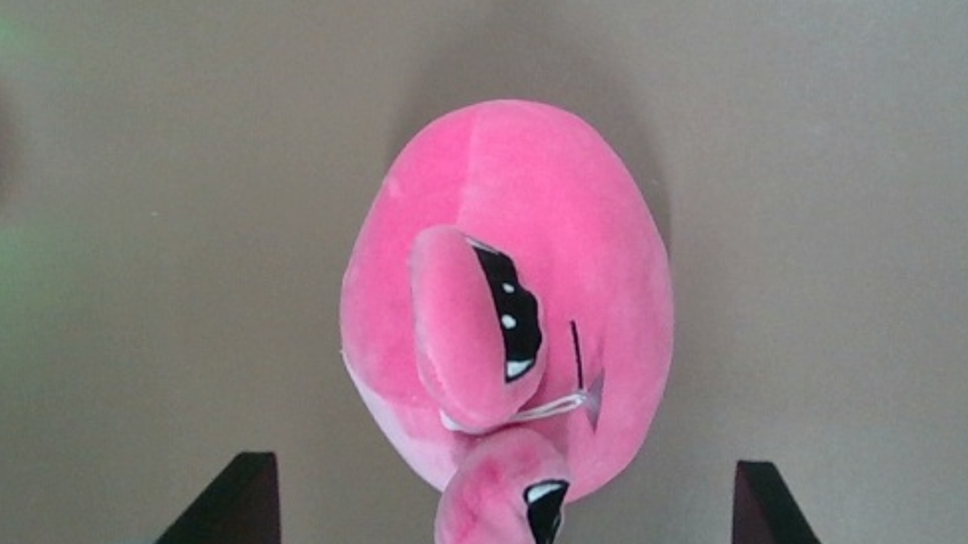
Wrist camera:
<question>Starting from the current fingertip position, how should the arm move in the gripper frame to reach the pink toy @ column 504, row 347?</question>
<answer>0.5 centimeters to the left, 1.5 centimeters up, 7.6 centimeters forward</answer>
